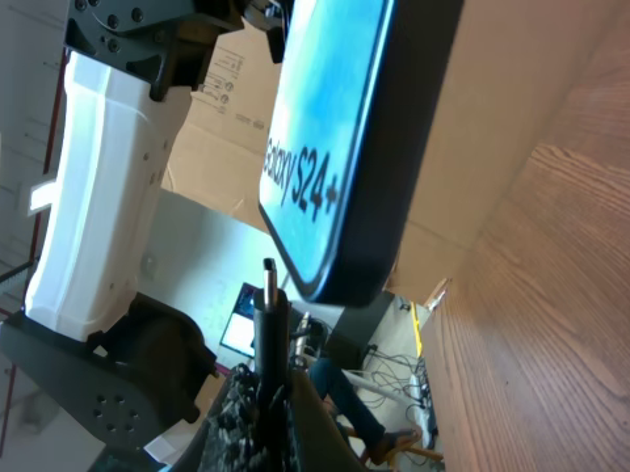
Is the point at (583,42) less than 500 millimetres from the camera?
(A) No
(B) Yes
A
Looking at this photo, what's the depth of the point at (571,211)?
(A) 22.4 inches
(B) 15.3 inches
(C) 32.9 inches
A
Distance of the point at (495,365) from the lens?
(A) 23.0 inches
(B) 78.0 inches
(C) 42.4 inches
A
